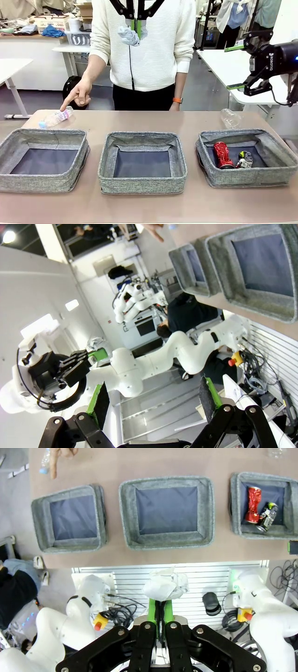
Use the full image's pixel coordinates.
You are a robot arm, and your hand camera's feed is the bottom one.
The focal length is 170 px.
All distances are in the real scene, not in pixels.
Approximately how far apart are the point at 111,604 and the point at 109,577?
0.139 metres

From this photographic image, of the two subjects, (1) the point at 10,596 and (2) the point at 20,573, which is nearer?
(1) the point at 10,596

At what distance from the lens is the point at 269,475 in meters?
0.407

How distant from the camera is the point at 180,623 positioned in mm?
115

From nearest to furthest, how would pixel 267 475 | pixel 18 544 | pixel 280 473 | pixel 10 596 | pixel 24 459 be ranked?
1. pixel 267 475
2. pixel 280 473
3. pixel 10 596
4. pixel 24 459
5. pixel 18 544

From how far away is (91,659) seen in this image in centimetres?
8.3

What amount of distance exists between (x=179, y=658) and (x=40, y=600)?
2.378m

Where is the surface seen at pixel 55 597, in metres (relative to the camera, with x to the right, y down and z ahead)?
(-1.173, 0.424, 1.812)

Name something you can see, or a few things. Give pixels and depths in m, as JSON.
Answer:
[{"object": "paper wad", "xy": [165, 585], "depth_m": 0.130}]

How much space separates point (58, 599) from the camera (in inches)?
71.73

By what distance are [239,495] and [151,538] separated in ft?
1.096

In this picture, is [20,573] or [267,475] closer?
[267,475]

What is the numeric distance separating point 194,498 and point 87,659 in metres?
0.556

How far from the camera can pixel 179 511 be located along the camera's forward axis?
21.82 inches

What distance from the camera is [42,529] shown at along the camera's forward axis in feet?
1.907

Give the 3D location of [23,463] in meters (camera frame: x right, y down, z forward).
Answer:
(-1.398, -1.083, 1.219)

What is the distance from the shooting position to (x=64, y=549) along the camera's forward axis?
583mm

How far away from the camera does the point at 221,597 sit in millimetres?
850
